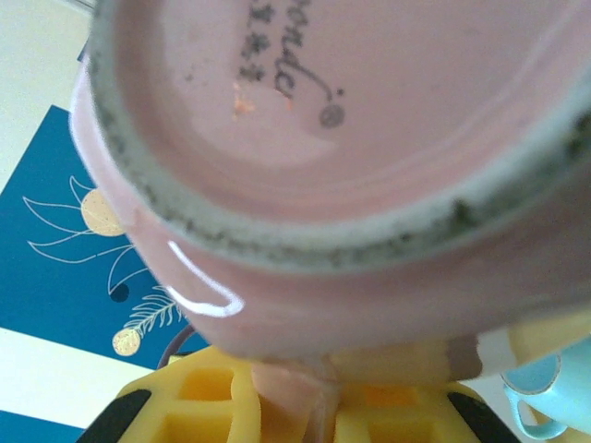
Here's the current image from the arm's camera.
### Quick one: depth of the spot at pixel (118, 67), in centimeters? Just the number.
6.1

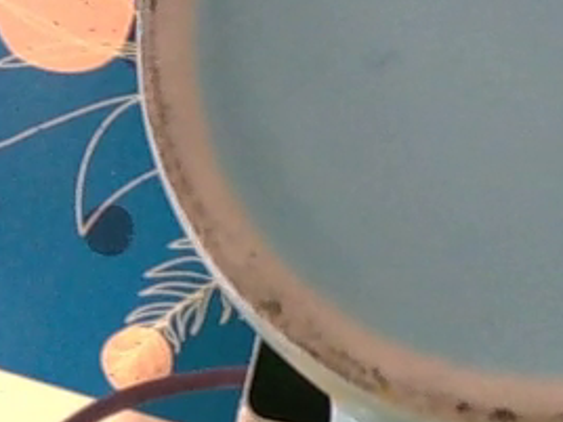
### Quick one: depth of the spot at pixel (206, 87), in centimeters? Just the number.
6.3

